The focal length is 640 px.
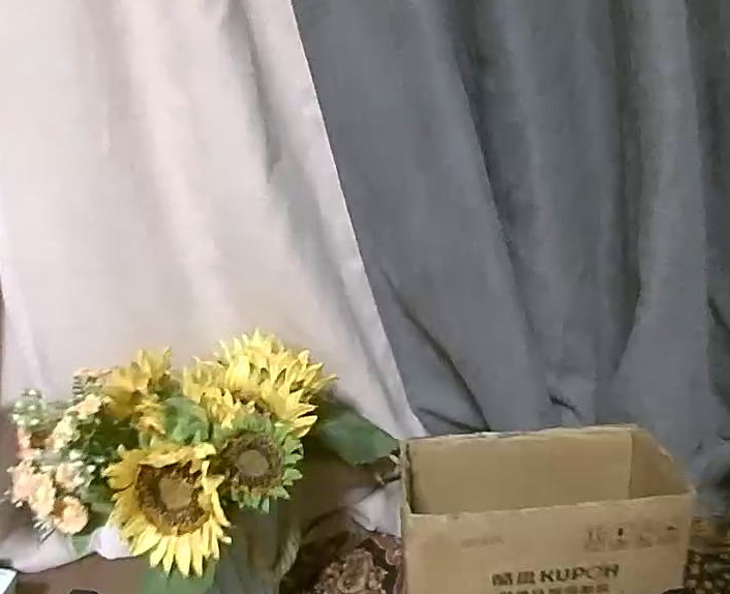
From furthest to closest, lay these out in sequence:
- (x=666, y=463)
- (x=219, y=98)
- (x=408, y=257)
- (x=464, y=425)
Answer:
(x=464, y=425) → (x=408, y=257) → (x=219, y=98) → (x=666, y=463)

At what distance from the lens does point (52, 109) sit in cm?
54.6

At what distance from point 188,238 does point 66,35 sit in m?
0.243

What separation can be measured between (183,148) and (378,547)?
0.453 meters

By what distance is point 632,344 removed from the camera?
1.763 feet

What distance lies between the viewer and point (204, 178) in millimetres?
566

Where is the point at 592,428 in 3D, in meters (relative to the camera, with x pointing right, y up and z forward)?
(0.214, -0.119, 0.560)

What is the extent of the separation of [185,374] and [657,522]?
37.6cm

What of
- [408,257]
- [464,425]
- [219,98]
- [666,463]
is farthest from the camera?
[464,425]

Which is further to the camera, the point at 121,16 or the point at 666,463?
the point at 121,16

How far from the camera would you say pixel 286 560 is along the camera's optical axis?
0.505m

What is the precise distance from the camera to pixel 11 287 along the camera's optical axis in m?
0.588

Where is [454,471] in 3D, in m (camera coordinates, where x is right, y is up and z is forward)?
(0.084, -0.162, 0.575)

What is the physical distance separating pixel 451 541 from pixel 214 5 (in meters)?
0.486

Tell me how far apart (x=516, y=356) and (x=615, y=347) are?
0.102 metres

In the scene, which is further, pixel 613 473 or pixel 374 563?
pixel 374 563

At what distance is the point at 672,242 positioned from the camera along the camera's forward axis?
498mm

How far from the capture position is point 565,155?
534 millimetres

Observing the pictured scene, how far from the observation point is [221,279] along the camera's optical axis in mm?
597

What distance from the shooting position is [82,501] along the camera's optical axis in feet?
1.322

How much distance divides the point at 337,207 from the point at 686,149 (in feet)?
1.099

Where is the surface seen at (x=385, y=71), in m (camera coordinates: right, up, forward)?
(0.016, 0.198, 0.532)

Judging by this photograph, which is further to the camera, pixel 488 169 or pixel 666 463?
pixel 488 169
